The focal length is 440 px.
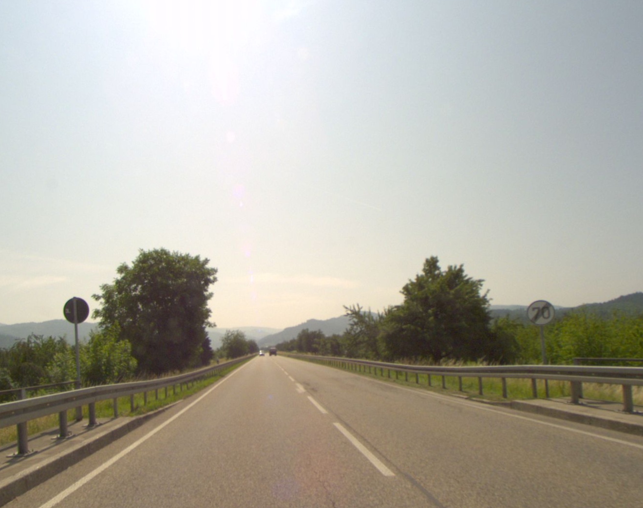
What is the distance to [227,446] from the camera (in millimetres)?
7338

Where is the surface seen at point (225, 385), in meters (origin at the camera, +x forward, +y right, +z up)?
(21.23, -4.85, -6.47)

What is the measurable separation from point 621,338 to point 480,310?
20733 mm

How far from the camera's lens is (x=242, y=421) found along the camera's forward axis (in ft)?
33.8

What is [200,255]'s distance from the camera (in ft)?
115

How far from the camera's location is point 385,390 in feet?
60.5

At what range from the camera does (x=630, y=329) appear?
125 feet

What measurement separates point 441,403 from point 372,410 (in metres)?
2.65

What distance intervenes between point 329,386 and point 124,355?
9.88m

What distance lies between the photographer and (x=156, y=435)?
28.4 ft

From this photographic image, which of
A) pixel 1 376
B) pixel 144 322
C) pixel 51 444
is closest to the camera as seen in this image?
pixel 51 444

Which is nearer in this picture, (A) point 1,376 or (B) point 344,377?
(B) point 344,377

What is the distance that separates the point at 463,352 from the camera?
89.0ft

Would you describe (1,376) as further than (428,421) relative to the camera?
Yes

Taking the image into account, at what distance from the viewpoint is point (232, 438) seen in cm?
817

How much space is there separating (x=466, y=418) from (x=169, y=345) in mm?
24563

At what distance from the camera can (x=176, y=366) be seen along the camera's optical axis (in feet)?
95.5

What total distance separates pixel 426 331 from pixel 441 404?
14.9m

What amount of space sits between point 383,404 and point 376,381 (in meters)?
9.43

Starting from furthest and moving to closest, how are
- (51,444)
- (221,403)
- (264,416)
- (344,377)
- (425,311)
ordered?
1. (425,311)
2. (344,377)
3. (221,403)
4. (264,416)
5. (51,444)

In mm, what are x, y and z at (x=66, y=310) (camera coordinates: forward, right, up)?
(9284, -5723, -1167)

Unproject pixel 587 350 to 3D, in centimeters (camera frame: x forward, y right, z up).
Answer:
(4086, 2286, -858)

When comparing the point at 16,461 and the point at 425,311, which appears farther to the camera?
the point at 425,311
